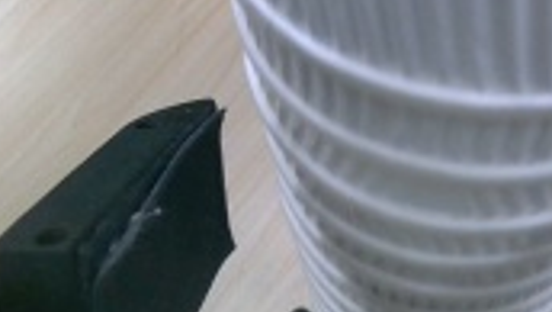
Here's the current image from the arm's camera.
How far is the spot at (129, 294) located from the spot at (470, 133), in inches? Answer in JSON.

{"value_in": 1.7}

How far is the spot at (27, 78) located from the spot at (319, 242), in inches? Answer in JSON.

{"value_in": 13.7}

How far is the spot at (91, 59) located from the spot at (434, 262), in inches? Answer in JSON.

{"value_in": 14.5}

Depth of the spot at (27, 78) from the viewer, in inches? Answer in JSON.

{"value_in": 17.7}

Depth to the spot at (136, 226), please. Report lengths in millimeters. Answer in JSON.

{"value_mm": 80}

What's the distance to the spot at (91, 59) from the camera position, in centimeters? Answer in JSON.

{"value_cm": 45.2}

